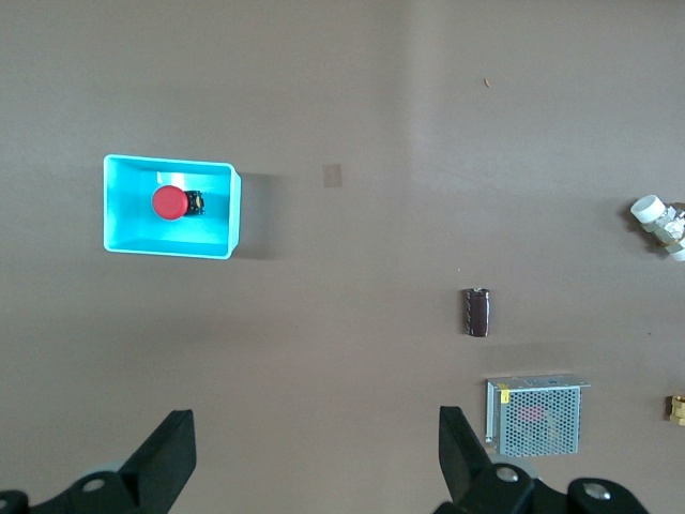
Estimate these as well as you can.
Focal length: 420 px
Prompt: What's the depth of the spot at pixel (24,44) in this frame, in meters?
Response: 0.50 meters

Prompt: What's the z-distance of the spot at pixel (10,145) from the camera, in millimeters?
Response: 514 millimeters

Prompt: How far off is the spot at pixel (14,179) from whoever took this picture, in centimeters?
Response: 52 centimeters

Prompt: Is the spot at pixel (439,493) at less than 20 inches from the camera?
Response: nope

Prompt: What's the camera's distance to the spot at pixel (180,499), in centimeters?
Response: 59 centimeters

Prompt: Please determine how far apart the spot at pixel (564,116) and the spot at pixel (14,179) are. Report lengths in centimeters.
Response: 71 centimeters

